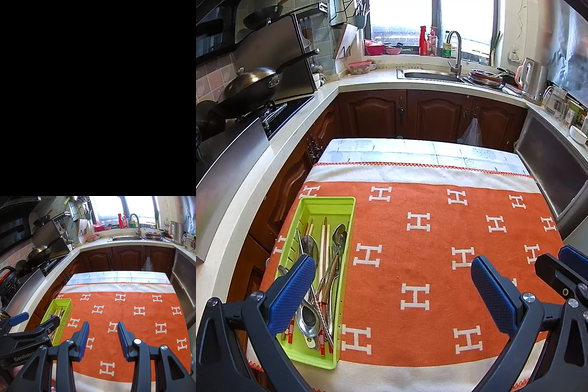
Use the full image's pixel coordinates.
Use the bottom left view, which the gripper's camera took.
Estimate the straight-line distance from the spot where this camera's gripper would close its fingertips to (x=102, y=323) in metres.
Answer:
0.22

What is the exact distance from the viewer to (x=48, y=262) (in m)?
0.78

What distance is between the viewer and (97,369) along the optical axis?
0.702 feet

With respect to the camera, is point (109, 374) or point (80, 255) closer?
point (109, 374)

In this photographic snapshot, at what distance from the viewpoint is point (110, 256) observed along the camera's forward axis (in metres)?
0.94

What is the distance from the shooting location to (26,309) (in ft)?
1.19

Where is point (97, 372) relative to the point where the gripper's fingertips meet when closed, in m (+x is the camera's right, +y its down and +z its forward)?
(-0.015, 0.192, 0.079)

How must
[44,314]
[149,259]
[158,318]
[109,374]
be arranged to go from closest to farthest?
[109,374] → [158,318] → [44,314] → [149,259]

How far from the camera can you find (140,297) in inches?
15.09

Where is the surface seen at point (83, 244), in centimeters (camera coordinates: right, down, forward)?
(-19.3, -65.6, 109.3)

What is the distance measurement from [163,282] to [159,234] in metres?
0.88

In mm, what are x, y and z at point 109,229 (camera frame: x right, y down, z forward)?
(157, -1009, 1176)

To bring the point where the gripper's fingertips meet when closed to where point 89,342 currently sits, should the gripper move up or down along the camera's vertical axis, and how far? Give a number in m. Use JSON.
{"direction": "down", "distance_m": 0.123}

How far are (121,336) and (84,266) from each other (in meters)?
1.07

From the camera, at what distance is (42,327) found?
0.329ft

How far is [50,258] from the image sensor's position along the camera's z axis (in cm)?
101.0

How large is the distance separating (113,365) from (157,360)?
0.22 m

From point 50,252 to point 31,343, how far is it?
84.4cm

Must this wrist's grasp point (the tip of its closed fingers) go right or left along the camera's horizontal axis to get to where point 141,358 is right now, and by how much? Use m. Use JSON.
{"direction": "right", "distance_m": 0.025}

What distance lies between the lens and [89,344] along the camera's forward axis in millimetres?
283

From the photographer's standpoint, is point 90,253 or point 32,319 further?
point 90,253

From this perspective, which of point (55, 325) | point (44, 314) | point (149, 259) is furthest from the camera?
point (149, 259)

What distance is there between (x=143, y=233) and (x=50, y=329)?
5.015 feet

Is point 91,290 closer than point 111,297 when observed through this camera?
No

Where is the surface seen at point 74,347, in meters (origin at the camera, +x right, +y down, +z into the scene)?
(-0.022, 0.049, 0.073)

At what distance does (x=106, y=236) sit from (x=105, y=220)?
1.019ft

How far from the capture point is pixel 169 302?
1.052 feet
